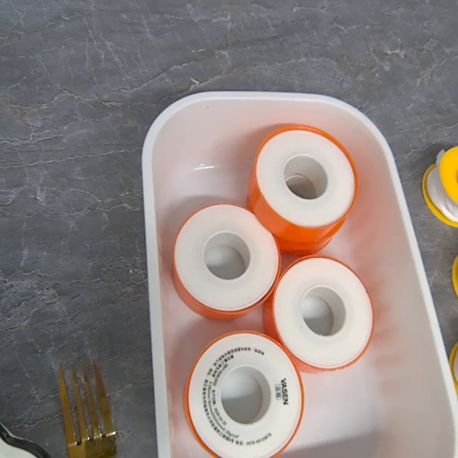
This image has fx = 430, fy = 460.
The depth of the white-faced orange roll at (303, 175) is 29.6 cm.
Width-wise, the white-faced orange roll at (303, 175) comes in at 7.6 cm.
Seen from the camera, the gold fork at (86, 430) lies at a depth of 25.2 cm.
